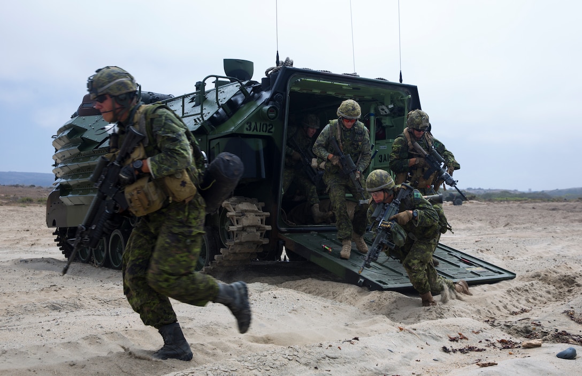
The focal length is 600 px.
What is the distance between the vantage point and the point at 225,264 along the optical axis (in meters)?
7.49

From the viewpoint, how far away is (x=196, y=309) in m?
5.21

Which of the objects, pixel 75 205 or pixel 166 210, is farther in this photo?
pixel 75 205

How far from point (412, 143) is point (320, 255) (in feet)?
5.90

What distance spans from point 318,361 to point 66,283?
4.83m

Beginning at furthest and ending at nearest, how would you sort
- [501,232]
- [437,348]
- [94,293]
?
1. [501,232]
2. [94,293]
3. [437,348]

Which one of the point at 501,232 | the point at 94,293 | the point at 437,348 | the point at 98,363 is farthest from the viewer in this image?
the point at 501,232

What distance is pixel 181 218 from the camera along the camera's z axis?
3660 mm

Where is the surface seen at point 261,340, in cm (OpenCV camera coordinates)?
(-22, 110, 432)

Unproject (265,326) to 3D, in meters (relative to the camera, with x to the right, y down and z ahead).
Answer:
(-0.20, 1.09, 4.69)

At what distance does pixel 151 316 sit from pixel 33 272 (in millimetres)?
5216

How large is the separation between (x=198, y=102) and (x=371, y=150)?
2455 mm

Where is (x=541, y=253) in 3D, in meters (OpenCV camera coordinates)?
(4.28, 1.12, 10.19)

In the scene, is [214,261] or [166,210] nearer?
[166,210]

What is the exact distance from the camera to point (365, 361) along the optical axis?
12.5 ft

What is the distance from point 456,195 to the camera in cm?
2956

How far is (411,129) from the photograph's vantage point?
7.25 meters

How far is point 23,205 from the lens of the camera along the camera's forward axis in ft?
79.2

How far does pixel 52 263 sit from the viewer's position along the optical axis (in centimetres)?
945

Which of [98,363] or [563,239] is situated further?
[563,239]

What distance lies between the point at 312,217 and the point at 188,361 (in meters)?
5.04

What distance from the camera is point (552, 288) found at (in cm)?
659

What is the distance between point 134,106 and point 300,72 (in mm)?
3816
